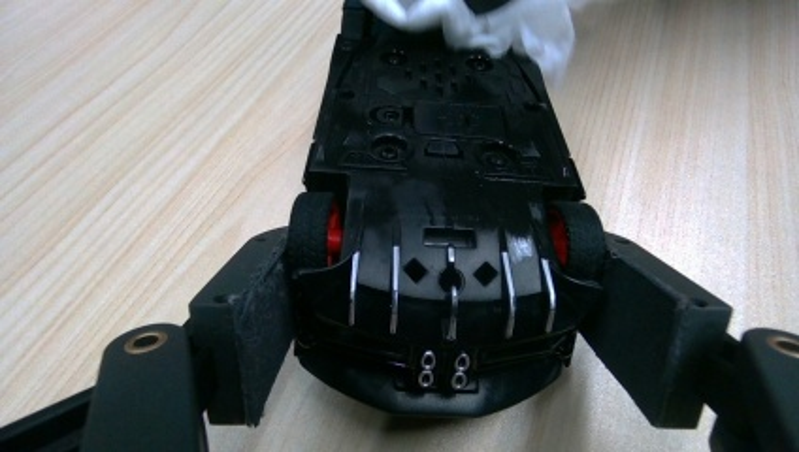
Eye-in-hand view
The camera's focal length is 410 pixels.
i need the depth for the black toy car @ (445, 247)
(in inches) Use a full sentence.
The depth of the black toy car @ (445, 247) is 2.9 inches.
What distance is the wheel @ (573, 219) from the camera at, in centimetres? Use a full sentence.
The wheel @ (573, 219) appears at a camera distance of 7.9 centimetres.
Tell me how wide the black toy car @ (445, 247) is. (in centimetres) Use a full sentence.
Measured across, the black toy car @ (445, 247) comes to 6.0 centimetres.
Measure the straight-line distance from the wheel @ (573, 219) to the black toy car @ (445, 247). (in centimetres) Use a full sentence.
The vector from the wheel @ (573, 219) to the black toy car @ (445, 247) has a length of 2.7 centimetres.
